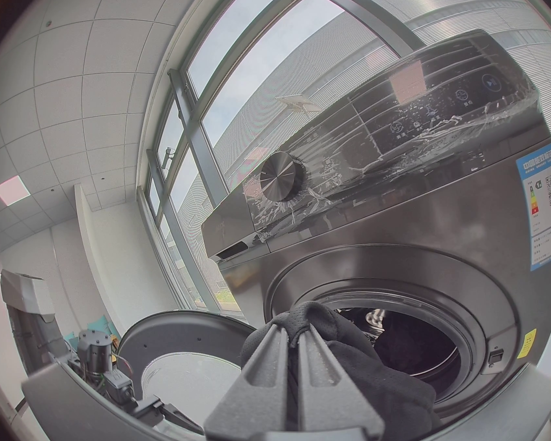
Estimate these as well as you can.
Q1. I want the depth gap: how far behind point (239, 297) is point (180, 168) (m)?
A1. 1.618m

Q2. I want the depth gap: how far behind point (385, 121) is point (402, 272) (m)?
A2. 0.028m

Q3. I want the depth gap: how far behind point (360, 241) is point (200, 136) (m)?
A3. 1.242m

